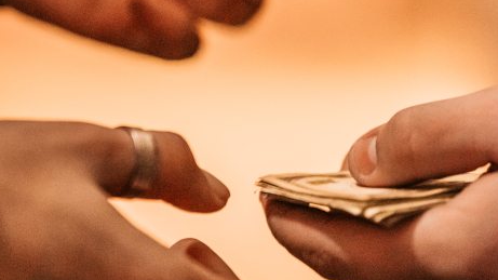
Operator: How far is it from point (48, 152) over to the wad of cash at (365, 197), in cm?
Robot: 10.6 centimetres
Operator: Say the depth of point (294, 208). (in cm)
Robot: 30.3 centimetres
Operator: What's the depth to the wad of cash, in cm?
Robot: 27.8 centimetres
Operator: How far does point (48, 152) lie from the point of view of this shot, in cm?
Robot: 29.4 centimetres
Operator: What is the depth value of point (83, 224), in cm?
Robot: 28.6 centimetres
